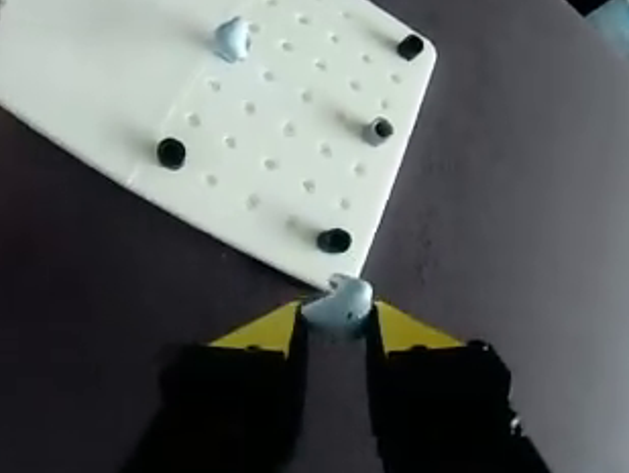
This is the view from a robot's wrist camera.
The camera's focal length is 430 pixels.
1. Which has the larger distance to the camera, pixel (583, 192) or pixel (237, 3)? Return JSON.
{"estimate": "pixel (583, 192)"}
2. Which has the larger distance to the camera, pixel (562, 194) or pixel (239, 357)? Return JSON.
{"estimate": "pixel (562, 194)"}
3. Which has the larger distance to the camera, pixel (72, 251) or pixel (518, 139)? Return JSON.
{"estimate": "pixel (518, 139)"}
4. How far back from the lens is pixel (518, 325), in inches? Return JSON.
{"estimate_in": 9.7}
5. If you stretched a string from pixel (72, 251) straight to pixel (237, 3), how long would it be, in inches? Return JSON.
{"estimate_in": 5.7}
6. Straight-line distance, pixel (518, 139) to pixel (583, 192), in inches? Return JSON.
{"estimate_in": 3.1}
